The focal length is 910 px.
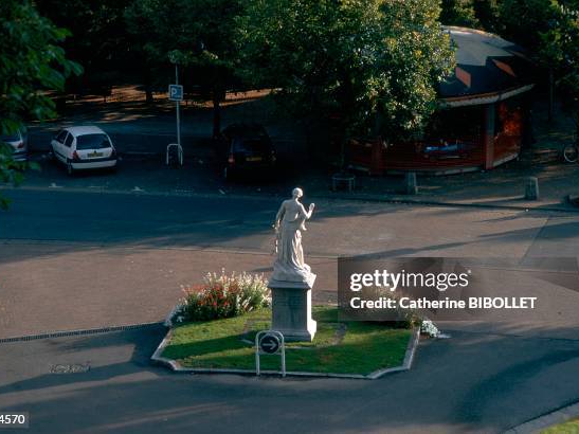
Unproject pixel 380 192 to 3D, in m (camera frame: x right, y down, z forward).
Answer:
(2.98, -0.81, 29.75)

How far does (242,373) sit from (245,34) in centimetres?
1553

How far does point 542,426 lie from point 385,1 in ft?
58.5

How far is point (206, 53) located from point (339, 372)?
19.6 metres

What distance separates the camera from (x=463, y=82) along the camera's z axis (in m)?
31.6

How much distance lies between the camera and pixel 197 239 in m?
24.5

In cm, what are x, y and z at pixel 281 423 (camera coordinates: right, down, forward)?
(-13, 319, 1399)

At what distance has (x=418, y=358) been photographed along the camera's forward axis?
16.7 m

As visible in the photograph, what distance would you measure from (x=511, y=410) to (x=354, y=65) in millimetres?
15115

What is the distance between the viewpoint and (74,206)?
2802cm

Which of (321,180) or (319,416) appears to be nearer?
(319,416)

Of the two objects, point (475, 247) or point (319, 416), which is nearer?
point (319, 416)

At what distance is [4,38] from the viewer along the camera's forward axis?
10698mm

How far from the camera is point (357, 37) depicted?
2749 cm

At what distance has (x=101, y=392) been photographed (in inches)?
602

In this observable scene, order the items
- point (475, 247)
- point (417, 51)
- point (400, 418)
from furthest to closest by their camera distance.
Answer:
point (417, 51), point (475, 247), point (400, 418)

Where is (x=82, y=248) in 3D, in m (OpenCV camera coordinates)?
(-5.47, 0.82, 23.88)

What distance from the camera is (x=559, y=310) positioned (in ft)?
62.5

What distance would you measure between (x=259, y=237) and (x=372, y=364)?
29.5 feet

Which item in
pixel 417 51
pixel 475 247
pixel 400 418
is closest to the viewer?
pixel 400 418

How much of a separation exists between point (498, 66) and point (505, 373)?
19496 millimetres

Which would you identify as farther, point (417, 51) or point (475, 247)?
point (417, 51)

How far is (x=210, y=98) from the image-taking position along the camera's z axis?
3597 cm
